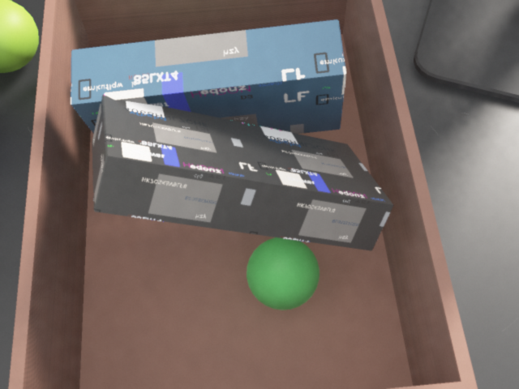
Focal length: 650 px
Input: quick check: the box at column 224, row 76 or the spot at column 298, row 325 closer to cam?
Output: The box at column 224, row 76.
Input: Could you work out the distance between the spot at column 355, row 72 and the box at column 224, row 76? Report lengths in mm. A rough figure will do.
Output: About 202 mm.
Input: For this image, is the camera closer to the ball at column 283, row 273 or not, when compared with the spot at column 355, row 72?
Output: Yes.
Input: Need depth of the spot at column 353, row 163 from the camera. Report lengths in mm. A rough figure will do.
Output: About 456 mm.
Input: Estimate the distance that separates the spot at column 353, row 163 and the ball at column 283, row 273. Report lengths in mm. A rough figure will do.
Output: About 93 mm.
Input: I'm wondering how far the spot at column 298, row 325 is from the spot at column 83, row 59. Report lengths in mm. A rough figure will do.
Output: About 250 mm.
